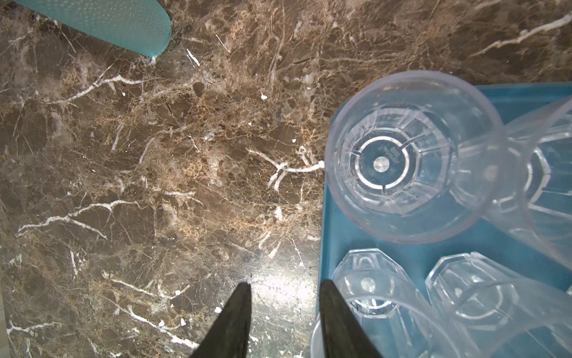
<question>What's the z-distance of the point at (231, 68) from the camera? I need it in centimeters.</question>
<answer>23.1 cm</answer>
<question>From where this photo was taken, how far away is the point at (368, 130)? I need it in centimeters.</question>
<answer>18.5 cm</answer>
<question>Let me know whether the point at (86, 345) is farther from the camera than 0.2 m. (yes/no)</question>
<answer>Yes</answer>
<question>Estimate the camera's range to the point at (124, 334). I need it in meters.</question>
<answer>0.310 m</answer>
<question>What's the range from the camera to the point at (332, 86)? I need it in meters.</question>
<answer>0.202 m</answer>
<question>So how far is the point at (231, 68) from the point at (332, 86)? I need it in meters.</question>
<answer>0.117 m</answer>
